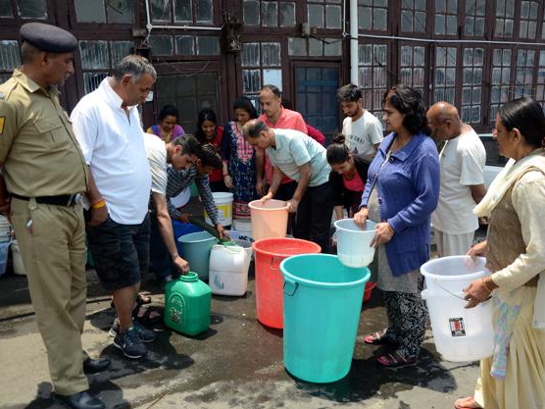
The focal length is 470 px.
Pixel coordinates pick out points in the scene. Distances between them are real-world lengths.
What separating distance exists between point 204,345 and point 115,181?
4.49ft

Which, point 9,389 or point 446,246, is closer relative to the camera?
point 9,389

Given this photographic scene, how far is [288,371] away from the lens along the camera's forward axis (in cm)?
310

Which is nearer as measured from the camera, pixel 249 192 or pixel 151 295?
pixel 151 295

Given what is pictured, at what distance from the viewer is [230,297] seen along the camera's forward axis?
14.3ft

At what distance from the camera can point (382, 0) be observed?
324 inches

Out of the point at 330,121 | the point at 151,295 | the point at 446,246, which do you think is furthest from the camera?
the point at 330,121

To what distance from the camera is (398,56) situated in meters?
8.59

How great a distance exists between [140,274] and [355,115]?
9.00ft

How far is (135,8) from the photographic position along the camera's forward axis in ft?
20.0

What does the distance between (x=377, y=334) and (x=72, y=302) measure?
6.96 ft

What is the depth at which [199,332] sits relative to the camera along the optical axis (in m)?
3.62

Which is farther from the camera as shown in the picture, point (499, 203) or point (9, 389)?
point (9, 389)

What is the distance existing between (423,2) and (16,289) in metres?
8.11

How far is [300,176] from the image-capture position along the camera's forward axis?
14.6 feet

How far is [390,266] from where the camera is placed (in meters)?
3.03

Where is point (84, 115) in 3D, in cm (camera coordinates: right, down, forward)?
(-111, -53, 283)

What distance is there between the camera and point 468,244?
3539 millimetres

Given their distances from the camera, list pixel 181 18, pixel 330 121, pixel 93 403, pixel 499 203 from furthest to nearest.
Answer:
pixel 330 121
pixel 181 18
pixel 93 403
pixel 499 203

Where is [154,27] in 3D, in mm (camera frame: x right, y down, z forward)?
(-1531, -2289, 6178)

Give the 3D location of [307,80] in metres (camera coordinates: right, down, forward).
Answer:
(0.57, -2.01, 7.69)

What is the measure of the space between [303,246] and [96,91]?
1.88 metres

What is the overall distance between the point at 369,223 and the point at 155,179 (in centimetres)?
164
